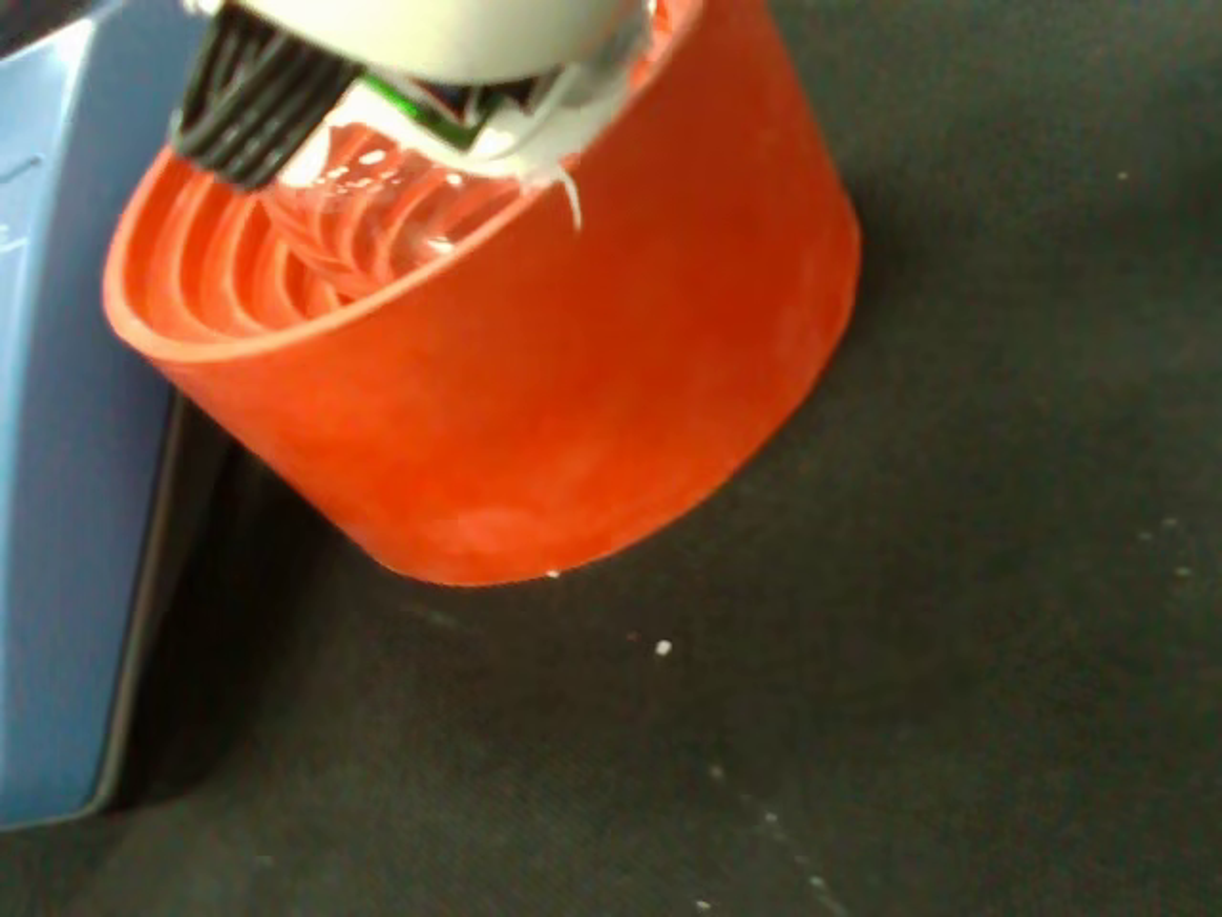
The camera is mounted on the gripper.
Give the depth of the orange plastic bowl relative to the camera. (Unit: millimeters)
133
